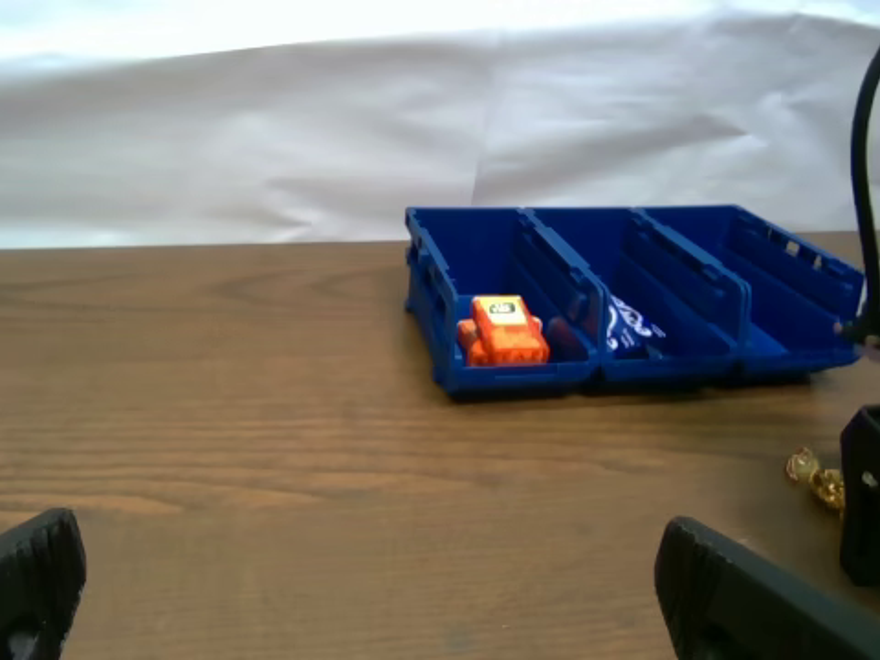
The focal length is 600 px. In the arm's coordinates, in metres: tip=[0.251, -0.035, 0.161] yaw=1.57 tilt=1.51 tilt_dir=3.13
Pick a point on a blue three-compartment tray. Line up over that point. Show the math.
Blue three-compartment tray: pixel (747, 294)
Where the gripper would land: below the picture
Error right in the picture ~ 0.239 m
Error up in the picture ~ 0.291 m
Picture right, in the arm's axes = (cos(yaw), sin(yaw)) = (cos(1.57), sin(1.57)) = (0.001, 1.000)
Picture up, in the arm's axes = (-sin(yaw), cos(yaw)) = (-1.000, 0.001)
Move = error right * picture right + error up * picture up = 0.239 * (0.001, 1.000) + 0.291 * (-1.000, 0.001) = (-0.291, 0.239) m
Target = tip + move = (0.251, -0.035) + (-0.291, 0.239) = (-0.040, 0.204) m
Length of the move = sqrt((-0.291)**2 + 0.239**2) = 0.377 m
Lined up before the move (within 0.02 m)? 0.377 >= 0.02, so no
